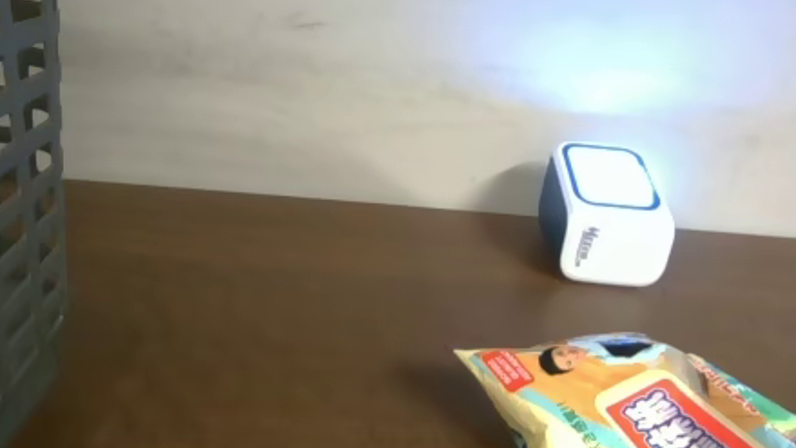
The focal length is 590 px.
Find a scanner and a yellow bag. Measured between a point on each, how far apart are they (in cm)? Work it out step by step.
Scanner: pixel (606, 216), depth ≈ 48.6 cm
Yellow bag: pixel (650, 436), depth ≈ 29.5 cm
Gap in the image plane ≈ 14.9 cm
Depth gap = 48.6 - 29.5 = 19.1 cm
Straight-line distance = √(gap in the image plane² + depth gap²) = √(14.9² + 19.1²) = 24.2 cm
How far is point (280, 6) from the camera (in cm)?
53.9
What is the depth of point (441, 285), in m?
0.492
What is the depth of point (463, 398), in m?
0.374
